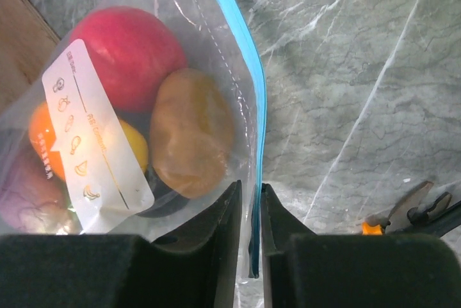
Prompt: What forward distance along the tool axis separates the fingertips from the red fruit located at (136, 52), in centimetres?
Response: 8.1 cm.

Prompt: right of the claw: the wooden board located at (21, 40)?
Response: No.

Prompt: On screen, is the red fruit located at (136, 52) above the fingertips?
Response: Yes.

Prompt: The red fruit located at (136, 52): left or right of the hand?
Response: Left.

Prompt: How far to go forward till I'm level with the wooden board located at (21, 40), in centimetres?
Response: 20.1 cm.

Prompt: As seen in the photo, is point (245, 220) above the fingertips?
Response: No.

